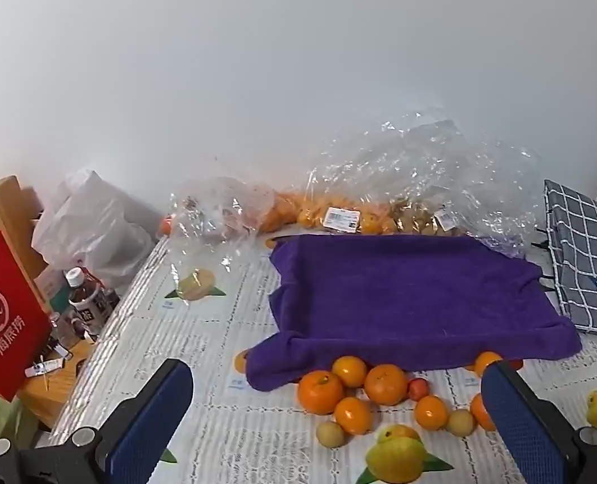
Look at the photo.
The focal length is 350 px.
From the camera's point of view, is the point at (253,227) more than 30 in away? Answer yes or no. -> no
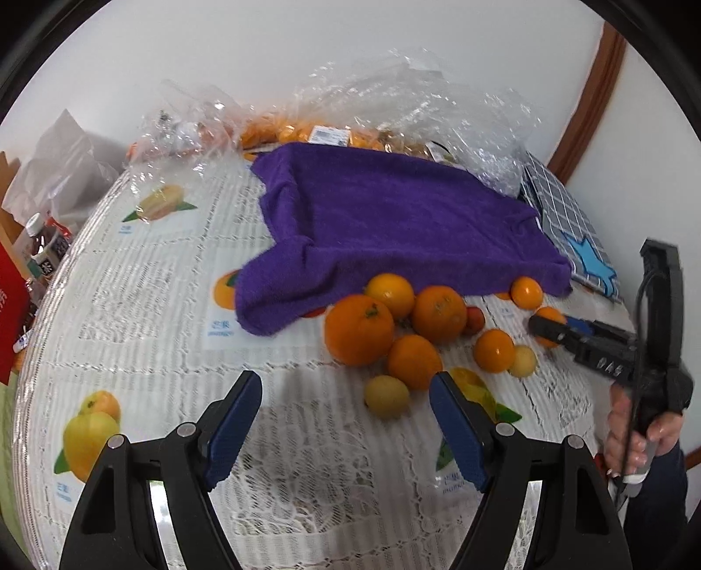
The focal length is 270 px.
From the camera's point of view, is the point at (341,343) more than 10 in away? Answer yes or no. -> no
